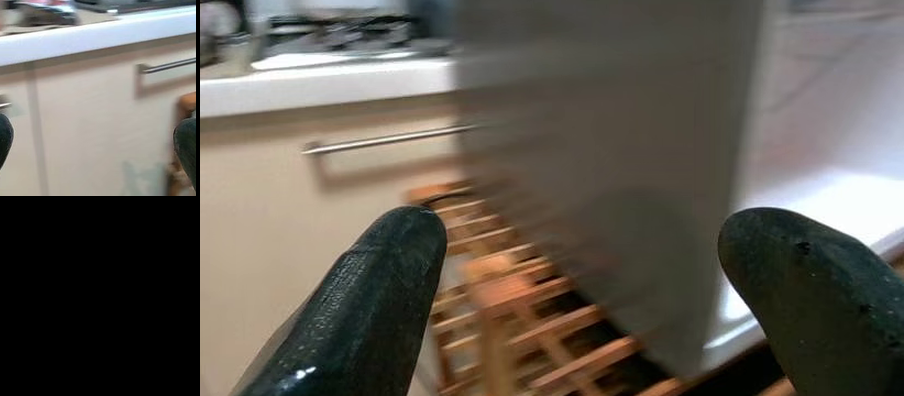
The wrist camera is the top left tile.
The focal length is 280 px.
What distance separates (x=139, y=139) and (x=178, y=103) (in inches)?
4.05

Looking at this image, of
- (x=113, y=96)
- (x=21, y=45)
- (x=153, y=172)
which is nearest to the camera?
(x=21, y=45)

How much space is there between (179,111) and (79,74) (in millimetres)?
242

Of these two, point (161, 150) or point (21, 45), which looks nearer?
point (21, 45)

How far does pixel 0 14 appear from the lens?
0.382 meters

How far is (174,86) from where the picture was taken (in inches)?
21.02

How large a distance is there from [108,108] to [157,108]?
0.361ft

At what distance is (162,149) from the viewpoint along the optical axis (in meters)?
0.594

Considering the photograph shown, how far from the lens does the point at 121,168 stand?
1.830ft

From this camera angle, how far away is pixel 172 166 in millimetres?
616

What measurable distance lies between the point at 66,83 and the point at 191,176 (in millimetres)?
334

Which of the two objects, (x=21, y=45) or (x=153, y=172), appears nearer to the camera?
(x=21, y=45)

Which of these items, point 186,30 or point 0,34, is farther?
point 186,30

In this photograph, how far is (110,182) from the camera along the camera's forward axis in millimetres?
561

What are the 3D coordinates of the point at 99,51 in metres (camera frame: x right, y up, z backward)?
(0.001, 0.070, -0.425)

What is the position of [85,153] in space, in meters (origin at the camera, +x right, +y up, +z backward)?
(-0.024, -0.099, -0.493)

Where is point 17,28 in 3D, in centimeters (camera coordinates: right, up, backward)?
(-11.3, 9.8, -37.9)

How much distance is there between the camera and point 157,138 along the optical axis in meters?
0.574

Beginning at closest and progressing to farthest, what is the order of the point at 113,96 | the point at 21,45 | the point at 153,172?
the point at 21,45, the point at 113,96, the point at 153,172

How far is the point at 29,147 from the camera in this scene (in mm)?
432

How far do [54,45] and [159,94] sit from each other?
0.779 ft

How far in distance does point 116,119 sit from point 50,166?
0.465 feet

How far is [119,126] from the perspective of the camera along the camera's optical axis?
0.506 metres
